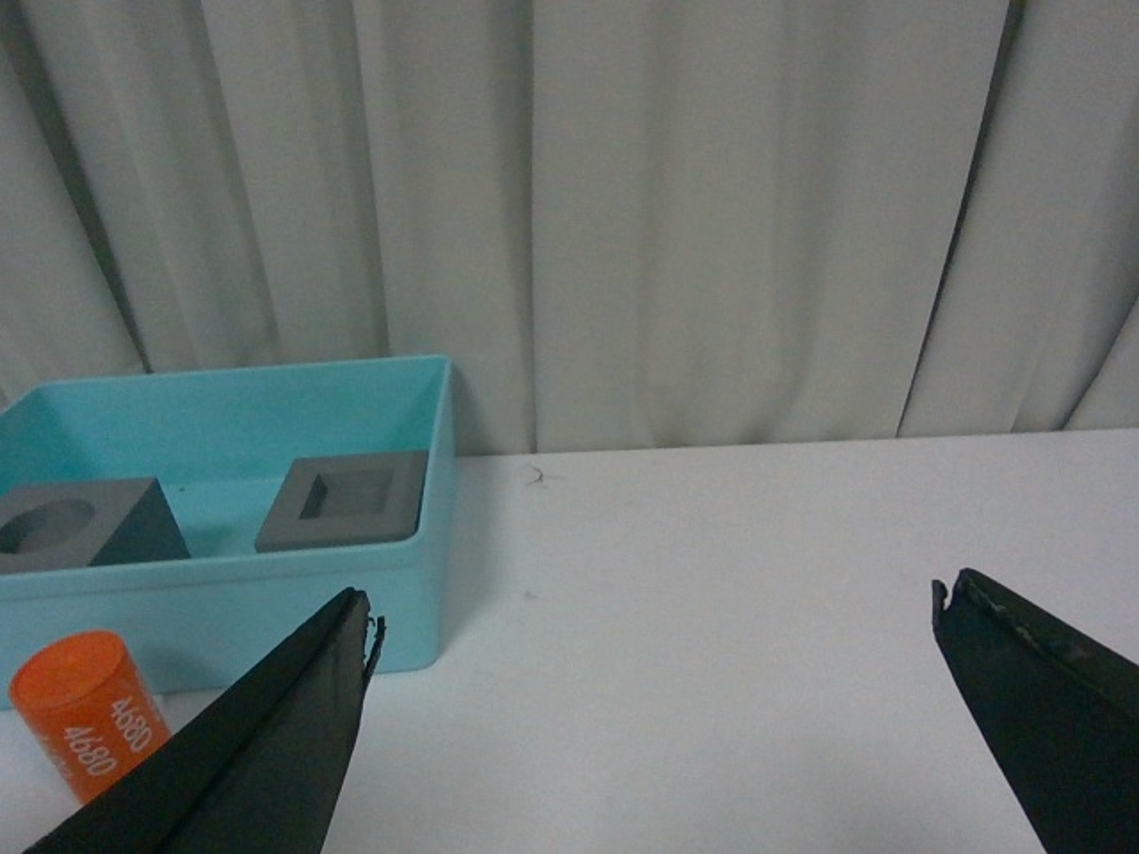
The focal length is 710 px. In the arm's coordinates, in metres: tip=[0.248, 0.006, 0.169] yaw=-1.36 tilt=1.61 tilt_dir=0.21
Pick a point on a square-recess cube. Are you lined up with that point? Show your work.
Square-recess cube: pixel (353, 499)
Where the gripper would land if it went straight down: below the image
Gap right in the image ≈ -0.153 m
Gap up in the image ≈ 0.300 m
Image right, in the arm's axes = (cos(yaw), sin(yaw)) = (cos(-1.36), sin(-1.36)) = (0.209, -0.978)
Image up, in the arm's axes = (-sin(yaw), cos(yaw)) = (0.978, 0.209)
Move = gap right · image right + gap up · image up = -0.153 · (0.209, -0.978) + 0.300 · (0.978, 0.209) = (0.261, 0.212) m
Target = tip + move = (0.248, 0.006) + (0.261, 0.212) = (0.509, 0.218) m
Distance to move = √(0.261² + 0.212²) = 0.336 m
Lined up (within 0.02 m)? 0.336 ≥ 0.02, so no
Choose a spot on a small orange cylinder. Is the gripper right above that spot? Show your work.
Small orange cylinder: pixel (80, 694)
Where the gripper would land if it went straight down: below the image
Gap right in the image ≈ -0.232 m
Gap up in the image ≈ 0.144 m
Image right, in the arm's axes = (cos(yaw), sin(yaw)) = (cos(-1.36), sin(-1.36)) = (0.209, -0.978)
Image up, in the arm's axes = (-sin(yaw), cos(yaw)) = (0.978, 0.209)
Move = gap right · image right + gap up · image up = -0.232 · (0.209, -0.978) + 0.144 · (0.978, 0.209) = (0.092, 0.257) m
Target = tip + move = (0.248, 0.006) + (0.092, 0.257) = (0.340, 0.263) m
Distance to move = √(0.092² + 0.257²) = 0.273 m
Lined up (within 0.02 m)? 0.273 ≥ 0.02, so no
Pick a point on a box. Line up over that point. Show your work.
Box: pixel (223, 605)
Where the gripper would land if it went straight down: below the image
Gap right in the image ≈ -0.199 m
Gap up in the image ≈ 0.209 m
Image right, in the arm's axes = (cos(yaw), sin(yaw)) = (cos(-1.36), sin(-1.36)) = (0.209, -0.978)
Image up, in the arm's axes = (-sin(yaw), cos(yaw)) = (0.978, 0.209)
Move = gap right · image right + gap up · image up = -0.199 · (0.209, -0.978) + 0.209 · (0.978, 0.209) = (0.163, 0.238) m
Target = tip + move = (0.248, 0.006) + (0.163, 0.238) = (0.411, 0.244) m
Distance to move = √(0.163² + 0.238²) = 0.288 m
Lined up before moving (within 0.02 m)? 0.288 ≥ 0.02, so no
